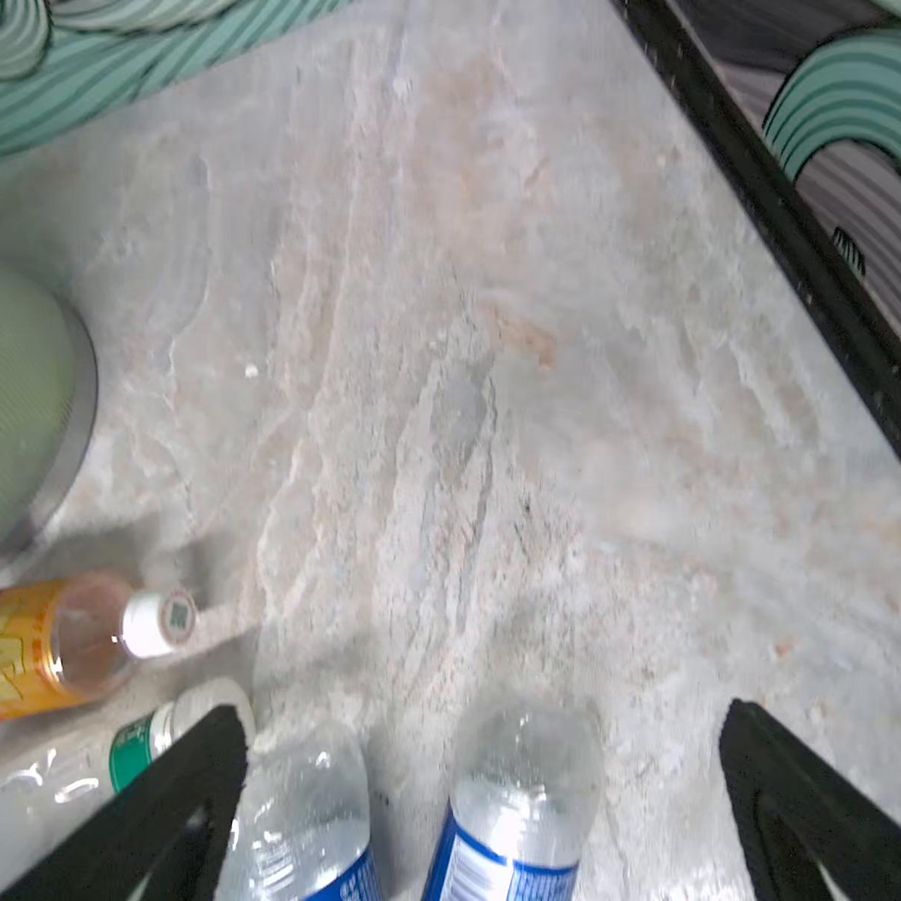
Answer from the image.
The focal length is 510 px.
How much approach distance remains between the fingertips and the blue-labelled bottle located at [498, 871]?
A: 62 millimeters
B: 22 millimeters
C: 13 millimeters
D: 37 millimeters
D: 37 millimeters
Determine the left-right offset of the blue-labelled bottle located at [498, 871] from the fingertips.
Right: 8 millimeters.
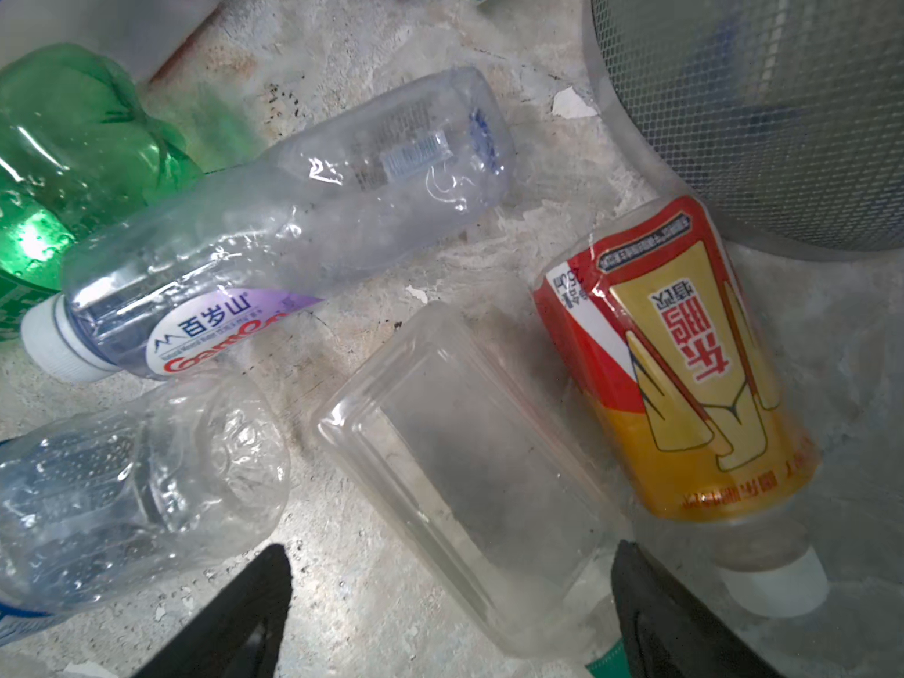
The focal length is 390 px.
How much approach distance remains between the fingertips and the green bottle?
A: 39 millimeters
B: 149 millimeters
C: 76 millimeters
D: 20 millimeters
C: 76 millimeters
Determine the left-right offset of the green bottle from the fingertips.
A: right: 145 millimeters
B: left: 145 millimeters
B: left: 145 millimeters
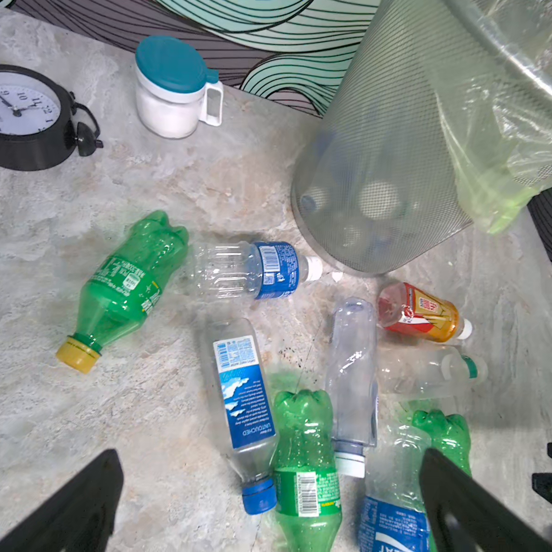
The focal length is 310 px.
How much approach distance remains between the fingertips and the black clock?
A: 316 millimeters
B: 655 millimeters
A: 316 millimeters
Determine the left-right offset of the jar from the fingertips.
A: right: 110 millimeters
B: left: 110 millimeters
B: left: 110 millimeters
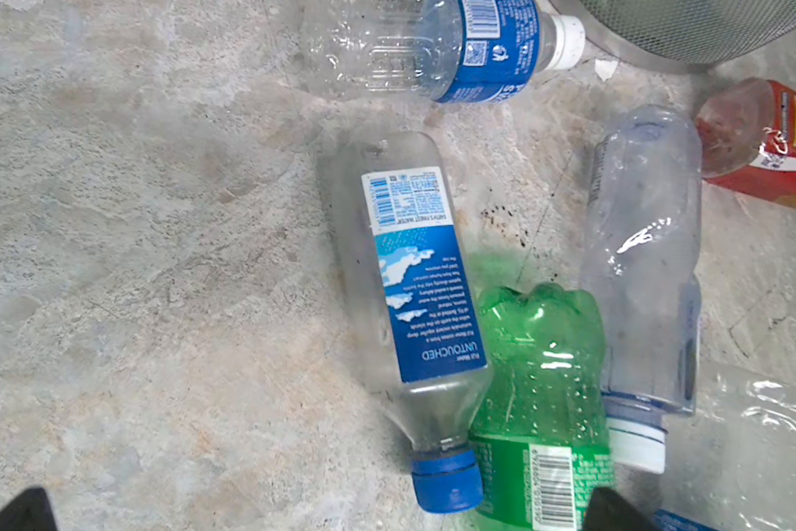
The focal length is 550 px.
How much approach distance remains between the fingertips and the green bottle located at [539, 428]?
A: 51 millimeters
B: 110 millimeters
B: 110 millimeters
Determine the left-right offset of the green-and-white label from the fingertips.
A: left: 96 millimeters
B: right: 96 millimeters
B: right: 96 millimeters
